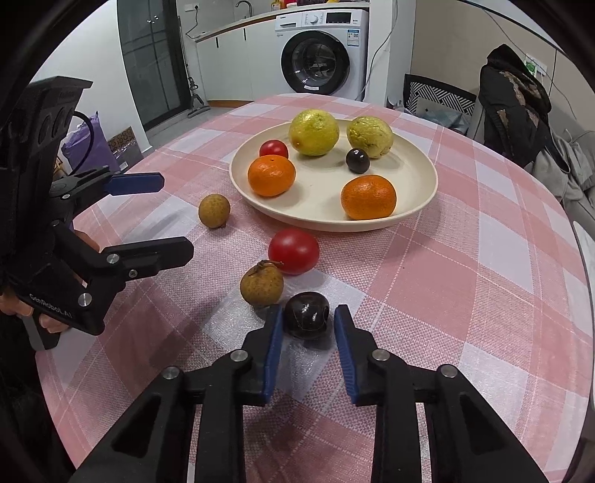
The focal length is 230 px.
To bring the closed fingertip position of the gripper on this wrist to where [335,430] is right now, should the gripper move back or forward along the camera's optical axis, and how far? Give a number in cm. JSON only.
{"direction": "back", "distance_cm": 3.7}

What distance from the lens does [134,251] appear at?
0.092m

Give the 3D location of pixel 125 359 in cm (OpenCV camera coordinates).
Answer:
(-12.8, 7.2, 11.0)

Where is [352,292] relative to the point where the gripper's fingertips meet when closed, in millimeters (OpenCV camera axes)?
(27, -14, 12)

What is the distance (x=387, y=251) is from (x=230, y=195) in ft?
0.491

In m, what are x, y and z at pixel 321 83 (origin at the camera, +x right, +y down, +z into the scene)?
(0.082, -1.045, 1.081)

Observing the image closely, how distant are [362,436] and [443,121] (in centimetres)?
174.7

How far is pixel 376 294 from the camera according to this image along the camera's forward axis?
0.459ft

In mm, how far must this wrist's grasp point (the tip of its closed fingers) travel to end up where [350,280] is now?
38

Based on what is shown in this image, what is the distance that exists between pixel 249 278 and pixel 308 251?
3.7 centimetres

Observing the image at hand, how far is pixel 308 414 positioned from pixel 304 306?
0.193 ft

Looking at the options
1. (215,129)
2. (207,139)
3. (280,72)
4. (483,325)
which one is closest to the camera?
(483,325)

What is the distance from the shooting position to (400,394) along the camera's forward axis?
0.187ft

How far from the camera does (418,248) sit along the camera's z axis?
16.0 centimetres

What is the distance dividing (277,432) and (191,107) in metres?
2.630

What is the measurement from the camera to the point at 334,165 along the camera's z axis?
0.725 feet

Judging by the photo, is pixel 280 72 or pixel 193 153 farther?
pixel 280 72

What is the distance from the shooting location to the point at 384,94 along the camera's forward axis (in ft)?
3.218

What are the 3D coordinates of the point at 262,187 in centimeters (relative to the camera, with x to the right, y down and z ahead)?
(-3.6, -5.6, 17.5)

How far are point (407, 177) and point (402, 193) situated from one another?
2.8 cm

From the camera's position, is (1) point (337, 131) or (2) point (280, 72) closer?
(1) point (337, 131)

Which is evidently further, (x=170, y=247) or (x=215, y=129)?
(x=215, y=129)

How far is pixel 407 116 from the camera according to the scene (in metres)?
0.350

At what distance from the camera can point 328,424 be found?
0.094 m

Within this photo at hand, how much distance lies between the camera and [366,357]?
0.079 meters

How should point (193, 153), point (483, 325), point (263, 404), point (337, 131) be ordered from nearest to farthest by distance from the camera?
point (263, 404) < point (483, 325) < point (337, 131) < point (193, 153)

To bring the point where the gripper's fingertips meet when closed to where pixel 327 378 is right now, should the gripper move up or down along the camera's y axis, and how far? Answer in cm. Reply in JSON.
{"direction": "down", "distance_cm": 2.9}
